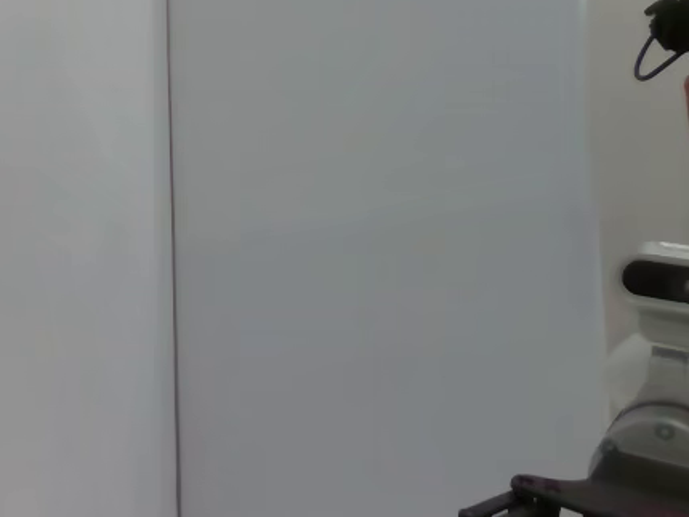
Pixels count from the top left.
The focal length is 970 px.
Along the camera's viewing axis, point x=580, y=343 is 0.836 m out.
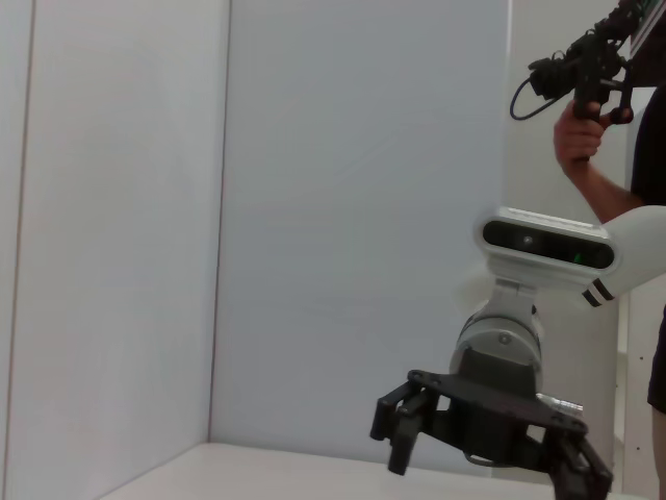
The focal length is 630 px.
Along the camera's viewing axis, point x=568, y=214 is 1.586 m out.
